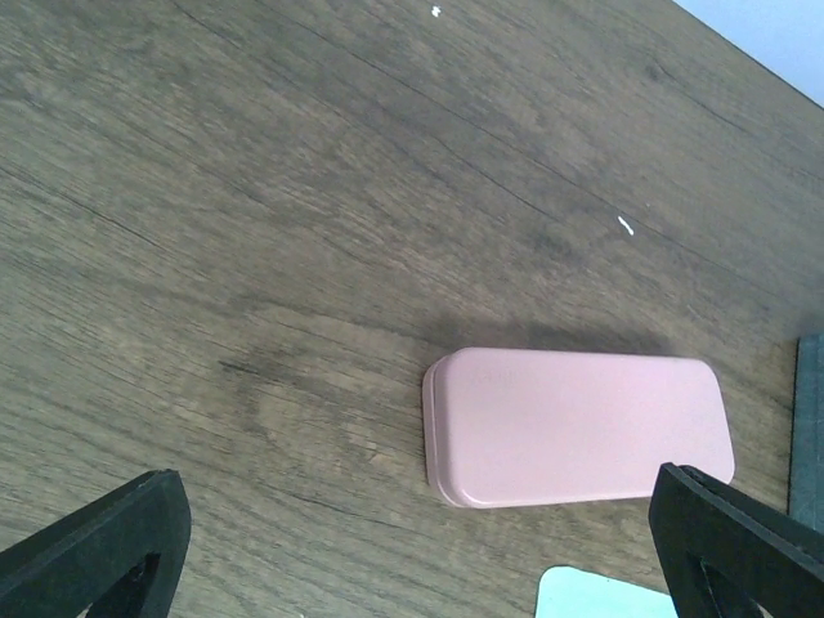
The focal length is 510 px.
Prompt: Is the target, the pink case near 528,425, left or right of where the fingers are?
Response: Right.

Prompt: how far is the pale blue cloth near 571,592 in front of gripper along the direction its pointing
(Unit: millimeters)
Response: About 91 millimeters.

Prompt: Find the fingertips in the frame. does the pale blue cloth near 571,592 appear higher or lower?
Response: Lower.

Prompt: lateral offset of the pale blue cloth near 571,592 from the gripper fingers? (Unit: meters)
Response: Right by 0.074 meters.

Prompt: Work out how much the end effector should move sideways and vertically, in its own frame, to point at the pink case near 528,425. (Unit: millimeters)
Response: Right by 49 millimeters / down by 68 millimeters.

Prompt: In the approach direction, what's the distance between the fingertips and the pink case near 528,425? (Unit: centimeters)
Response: About 11.0 centimeters.

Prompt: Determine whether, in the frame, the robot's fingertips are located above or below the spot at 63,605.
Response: Above.

